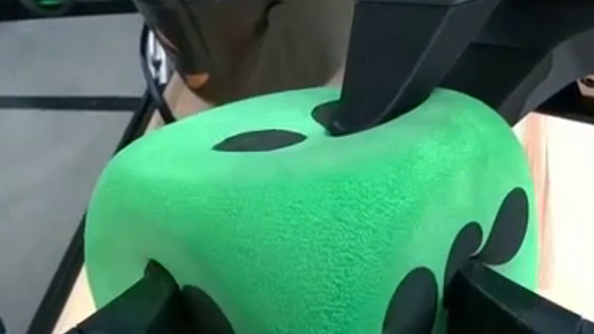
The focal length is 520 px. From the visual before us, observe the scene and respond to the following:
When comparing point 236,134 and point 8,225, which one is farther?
point 8,225

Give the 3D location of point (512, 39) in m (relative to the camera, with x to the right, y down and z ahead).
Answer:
(0.047, -0.028, 0.120)

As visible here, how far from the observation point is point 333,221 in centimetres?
7.7

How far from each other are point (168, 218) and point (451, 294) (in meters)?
0.051

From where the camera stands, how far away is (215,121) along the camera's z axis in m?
0.108

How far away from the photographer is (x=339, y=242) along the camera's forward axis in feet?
0.250

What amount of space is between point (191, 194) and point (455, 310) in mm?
50

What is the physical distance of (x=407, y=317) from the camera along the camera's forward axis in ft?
0.271

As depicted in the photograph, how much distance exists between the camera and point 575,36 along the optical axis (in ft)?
0.391

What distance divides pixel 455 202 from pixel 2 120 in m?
2.066

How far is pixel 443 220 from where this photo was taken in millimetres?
86

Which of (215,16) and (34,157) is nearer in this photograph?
(215,16)

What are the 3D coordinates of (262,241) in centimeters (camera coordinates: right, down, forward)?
(-0.5, 1.1, 7.7)

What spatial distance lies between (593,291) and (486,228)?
23.6 centimetres

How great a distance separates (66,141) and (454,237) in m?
1.799

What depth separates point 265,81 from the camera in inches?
15.58

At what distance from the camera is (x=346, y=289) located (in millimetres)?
76

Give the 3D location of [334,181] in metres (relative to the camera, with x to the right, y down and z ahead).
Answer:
(0.006, 0.002, 0.080)

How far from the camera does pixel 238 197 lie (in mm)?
80

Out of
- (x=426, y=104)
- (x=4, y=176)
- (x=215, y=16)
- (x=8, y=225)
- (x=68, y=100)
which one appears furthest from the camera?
(x=68, y=100)

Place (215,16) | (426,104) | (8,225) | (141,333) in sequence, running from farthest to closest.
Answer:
(8,225) > (215,16) > (426,104) > (141,333)

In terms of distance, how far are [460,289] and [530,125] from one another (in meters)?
0.306

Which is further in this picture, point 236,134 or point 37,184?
point 37,184
